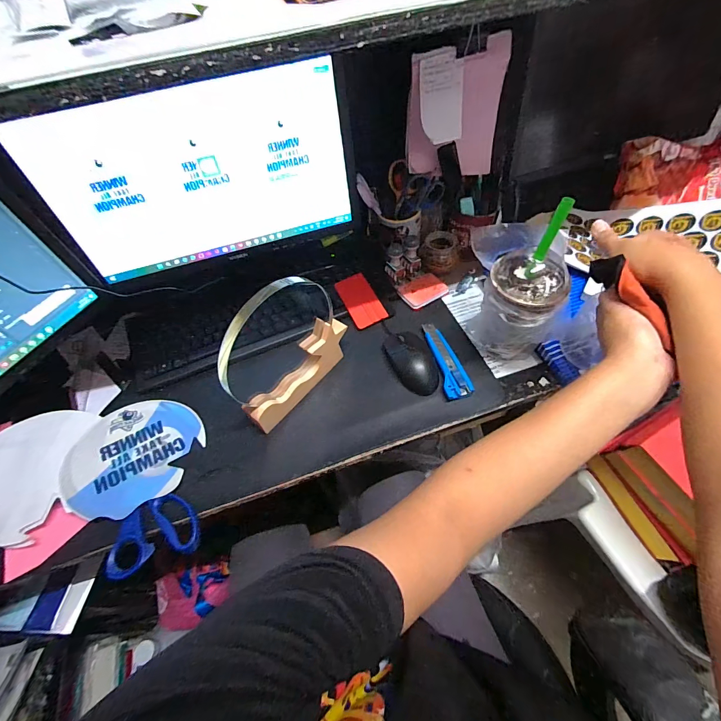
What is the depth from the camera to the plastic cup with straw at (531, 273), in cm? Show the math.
Edges: (562, 198), (508, 360)
Real size across the view ≈ 22.5 cm
Apparent size = √((562 - 508)² + (360 - 198)²) = 171 px
Focal length ≈ 350 px
Distance from the camera = focal length × real size / apparent size = 350 × 22.5 / 171 = 46.1 cm
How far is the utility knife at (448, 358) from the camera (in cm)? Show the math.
Edges: (431, 324), (458, 399)
Real size across the view ≈ 12.3 cm
Apparent size = √((458 - 431)² + (399 - 324)²) = 80 px
Distance from the camera = focal length × real size / apparent size = 350 × 12.3 / 80 = 53.8 cm
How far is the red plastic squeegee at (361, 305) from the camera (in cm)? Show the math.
Edges: (348, 277), (373, 324)
Real size across the view ≈ 9.4 cm
Apparent size = √((373 - 348)² + (324 - 277)²) = 53 px
Distance from the camera = focal length × real size / apparent size = 350 × 9.4 / 53 = 62.1 cm
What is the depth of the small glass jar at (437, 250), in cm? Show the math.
Edges: (440, 230), (440, 275)
Real size across the view ≈ 8.3 cm
Apparent size = 275 - 230 = 45 px
Distance from the camera = focal length × real size / apparent size = 350 × 8.3 / 45 = 64.6 cm
